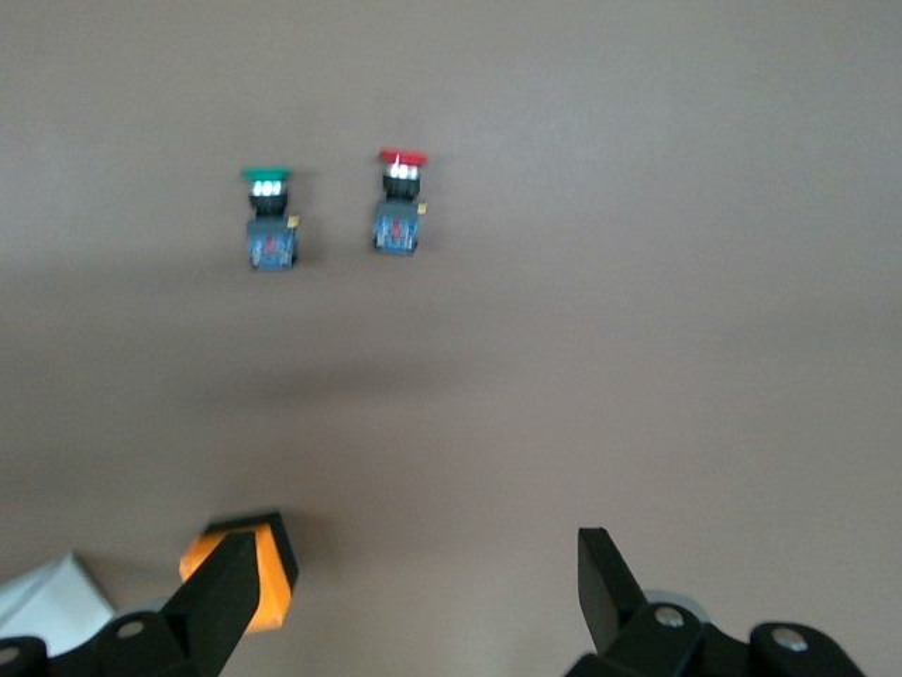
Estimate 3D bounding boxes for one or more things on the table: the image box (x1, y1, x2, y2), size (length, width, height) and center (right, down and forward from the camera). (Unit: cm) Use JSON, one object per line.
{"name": "small blue toy figure", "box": [372, 148, 427, 255], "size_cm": [7.9, 3.7, 2.9], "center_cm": [-4.0, -11.0, 44.1]}
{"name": "small blue toy figure", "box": [242, 166, 299, 271], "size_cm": [7.9, 3.9, 2.9], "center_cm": [-14.2, -9.7, 44.3]}

